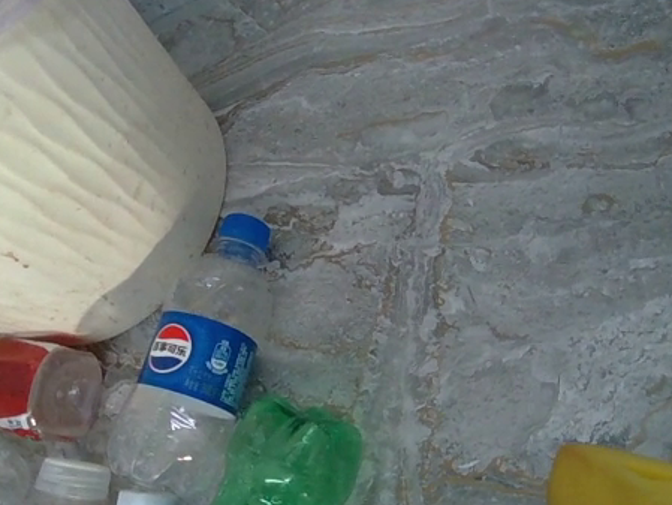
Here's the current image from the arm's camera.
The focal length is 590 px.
Suppose the picture is spun 180°: on which side of the blue-label bottle at (201, 361) does the orange-red-label bottle at (6, 384) land, left or right?
[A] right
[B] left
[A] right
In a horizontally flipped copy of this photo, is the blue-label bottle at (201, 361) to the right or left of the orange-red-label bottle at (6, 384)?
[A] left
[B] right
[A] left
